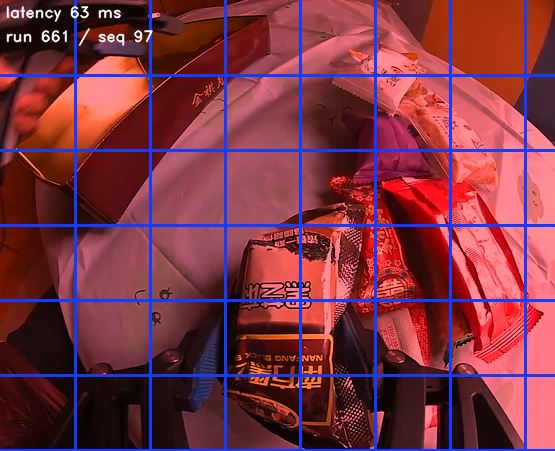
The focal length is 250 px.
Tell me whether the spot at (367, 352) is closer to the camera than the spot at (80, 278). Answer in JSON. {"answer": true}
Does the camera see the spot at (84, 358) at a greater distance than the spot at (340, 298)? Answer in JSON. {"answer": true}
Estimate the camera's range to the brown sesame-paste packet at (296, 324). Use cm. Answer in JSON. {"answer_cm": 8.3}
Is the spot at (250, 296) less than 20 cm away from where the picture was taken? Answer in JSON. {"answer": true}
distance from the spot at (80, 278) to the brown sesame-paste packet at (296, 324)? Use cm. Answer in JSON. {"answer_cm": 16.8}
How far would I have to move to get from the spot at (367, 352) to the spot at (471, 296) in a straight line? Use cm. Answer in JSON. {"answer_cm": 6.1}
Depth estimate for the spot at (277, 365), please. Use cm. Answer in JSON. {"answer_cm": 7.7}
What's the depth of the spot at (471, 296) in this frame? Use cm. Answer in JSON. {"answer_cm": 8.7}
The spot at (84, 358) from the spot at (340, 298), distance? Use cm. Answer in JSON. {"answer_cm": 17.3}
